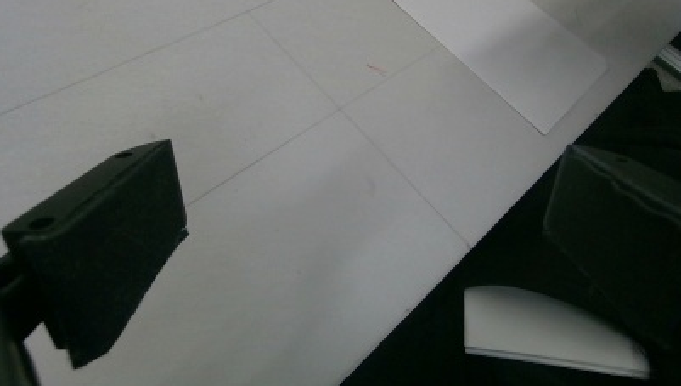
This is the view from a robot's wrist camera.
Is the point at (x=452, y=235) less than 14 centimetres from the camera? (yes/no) No.
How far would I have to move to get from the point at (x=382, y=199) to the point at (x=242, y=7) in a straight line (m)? 0.155 metres.
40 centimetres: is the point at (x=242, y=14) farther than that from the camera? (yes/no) No.
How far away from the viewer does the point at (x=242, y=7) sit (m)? 0.236 metres.
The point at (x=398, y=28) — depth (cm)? 25.5 centimetres.
